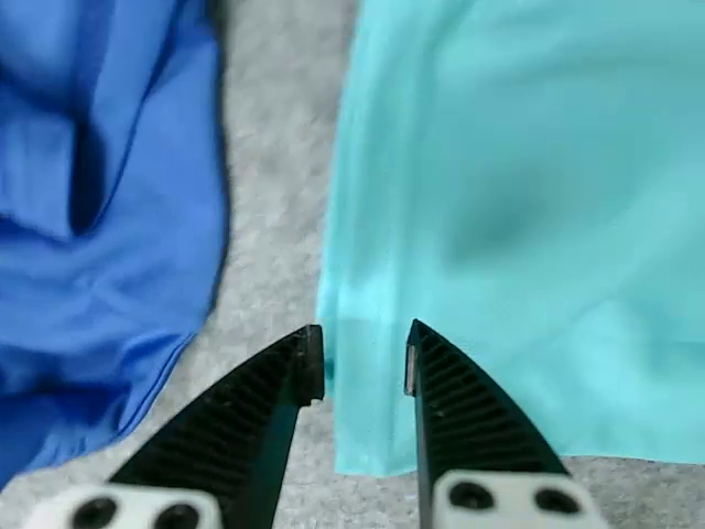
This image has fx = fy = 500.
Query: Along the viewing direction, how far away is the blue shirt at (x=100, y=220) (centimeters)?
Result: 13.7
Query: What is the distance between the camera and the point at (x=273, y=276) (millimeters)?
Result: 152
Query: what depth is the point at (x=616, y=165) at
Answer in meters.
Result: 0.132
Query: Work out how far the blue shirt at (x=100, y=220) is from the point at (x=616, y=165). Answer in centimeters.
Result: 13.9
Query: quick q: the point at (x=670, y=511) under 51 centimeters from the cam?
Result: Yes.
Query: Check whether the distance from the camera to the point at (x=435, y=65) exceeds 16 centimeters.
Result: No.
